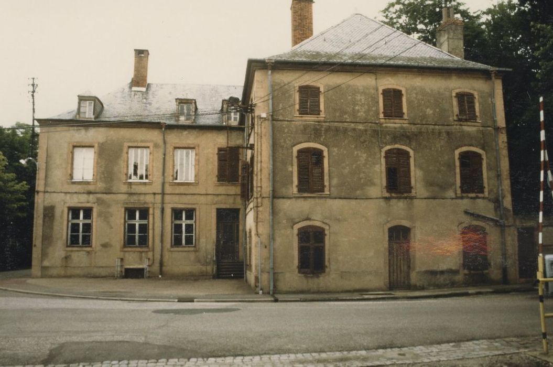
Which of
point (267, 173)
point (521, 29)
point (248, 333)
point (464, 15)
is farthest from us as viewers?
point (464, 15)

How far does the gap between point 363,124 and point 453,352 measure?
40.5 feet

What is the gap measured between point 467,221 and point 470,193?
3.81 feet

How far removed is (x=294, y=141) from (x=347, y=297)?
20.3 ft

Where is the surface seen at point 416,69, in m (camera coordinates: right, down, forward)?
(5.75, -4.67, 18.81)

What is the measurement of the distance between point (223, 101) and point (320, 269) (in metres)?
12.0

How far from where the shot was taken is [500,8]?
25750 mm

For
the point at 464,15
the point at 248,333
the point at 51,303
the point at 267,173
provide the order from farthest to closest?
the point at 464,15
the point at 267,173
the point at 51,303
the point at 248,333

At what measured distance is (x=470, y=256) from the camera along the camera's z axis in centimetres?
1822

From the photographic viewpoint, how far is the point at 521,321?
368 inches

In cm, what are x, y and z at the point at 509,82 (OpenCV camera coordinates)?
(1212, -525, 2394)

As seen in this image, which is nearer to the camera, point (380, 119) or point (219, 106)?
point (380, 119)

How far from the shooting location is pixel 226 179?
2395cm

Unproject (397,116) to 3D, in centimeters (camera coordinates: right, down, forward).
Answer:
(488, -271, 1861)

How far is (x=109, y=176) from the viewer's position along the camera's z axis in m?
23.1

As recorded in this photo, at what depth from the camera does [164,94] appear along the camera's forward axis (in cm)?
2666

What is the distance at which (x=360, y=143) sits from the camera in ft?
59.6

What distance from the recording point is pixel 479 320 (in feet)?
31.5

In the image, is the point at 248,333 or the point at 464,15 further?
the point at 464,15

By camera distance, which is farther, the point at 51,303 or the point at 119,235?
the point at 119,235

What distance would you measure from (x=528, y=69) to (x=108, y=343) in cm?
2417

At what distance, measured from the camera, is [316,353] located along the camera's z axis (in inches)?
276

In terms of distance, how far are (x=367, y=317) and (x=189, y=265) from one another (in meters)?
14.4
